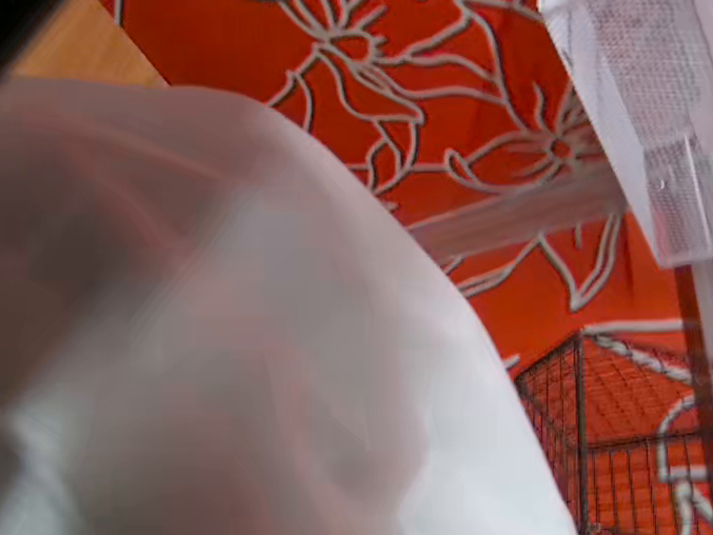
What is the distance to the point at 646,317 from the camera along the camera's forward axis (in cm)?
65.8

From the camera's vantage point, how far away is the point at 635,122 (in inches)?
20.23

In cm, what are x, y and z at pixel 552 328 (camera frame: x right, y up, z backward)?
(18.0, -5.5, -70.2)

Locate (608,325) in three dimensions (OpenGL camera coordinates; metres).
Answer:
(0.221, -0.050, -0.672)

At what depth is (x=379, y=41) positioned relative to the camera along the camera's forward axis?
2.216 ft

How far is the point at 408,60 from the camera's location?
688mm

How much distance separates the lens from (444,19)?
653mm

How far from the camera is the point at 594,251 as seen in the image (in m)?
0.73

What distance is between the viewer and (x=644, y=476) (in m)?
0.57

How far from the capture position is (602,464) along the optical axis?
0.59 m

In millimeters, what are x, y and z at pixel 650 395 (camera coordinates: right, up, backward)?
(234, -99, -611)

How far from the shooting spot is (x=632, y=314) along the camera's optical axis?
665 millimetres
